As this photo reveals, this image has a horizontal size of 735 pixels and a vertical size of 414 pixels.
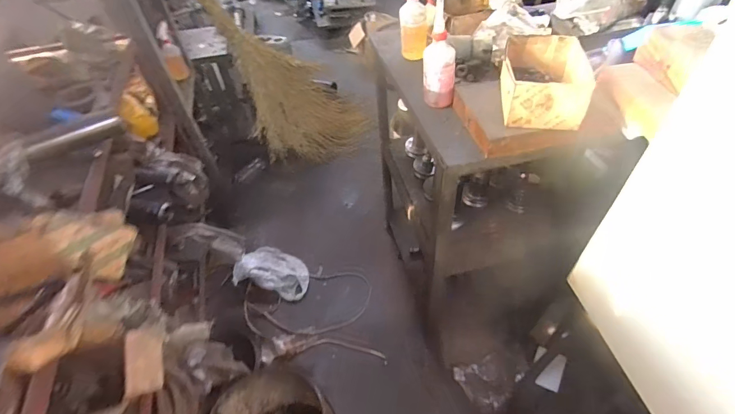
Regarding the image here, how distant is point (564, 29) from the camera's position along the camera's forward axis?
100.2 cm

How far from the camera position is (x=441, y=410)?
1273 mm

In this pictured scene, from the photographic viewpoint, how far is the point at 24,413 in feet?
1.771

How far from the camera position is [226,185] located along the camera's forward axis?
2053 millimetres

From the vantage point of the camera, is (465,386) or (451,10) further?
(465,386)

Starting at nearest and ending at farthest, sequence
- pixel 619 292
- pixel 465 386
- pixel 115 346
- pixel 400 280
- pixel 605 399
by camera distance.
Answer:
1. pixel 619 292
2. pixel 115 346
3. pixel 605 399
4. pixel 465 386
5. pixel 400 280

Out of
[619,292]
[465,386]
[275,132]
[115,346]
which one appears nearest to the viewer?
[619,292]

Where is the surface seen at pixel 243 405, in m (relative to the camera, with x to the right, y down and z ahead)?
(-0.358, 0.578, 1.150)

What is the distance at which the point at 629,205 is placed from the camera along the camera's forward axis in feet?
2.149

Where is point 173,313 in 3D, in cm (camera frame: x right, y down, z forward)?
(-61.1, 33.8, 126.0)

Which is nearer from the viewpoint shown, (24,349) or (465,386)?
(24,349)

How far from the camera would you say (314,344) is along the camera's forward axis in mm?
1462

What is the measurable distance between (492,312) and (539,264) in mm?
237

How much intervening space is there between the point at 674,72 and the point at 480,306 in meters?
0.934

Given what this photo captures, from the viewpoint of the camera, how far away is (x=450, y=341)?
4.501 ft

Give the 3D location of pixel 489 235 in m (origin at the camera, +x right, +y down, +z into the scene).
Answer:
(0.366, 0.086, 1.130)

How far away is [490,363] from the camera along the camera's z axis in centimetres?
134.0

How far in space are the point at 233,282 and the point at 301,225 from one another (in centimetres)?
40.3

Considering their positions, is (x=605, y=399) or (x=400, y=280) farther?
(x=400, y=280)

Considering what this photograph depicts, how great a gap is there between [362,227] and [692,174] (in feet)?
4.394

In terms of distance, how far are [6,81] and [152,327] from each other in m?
0.681

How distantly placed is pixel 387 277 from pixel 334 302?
0.779ft

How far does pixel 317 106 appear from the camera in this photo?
6.876 ft
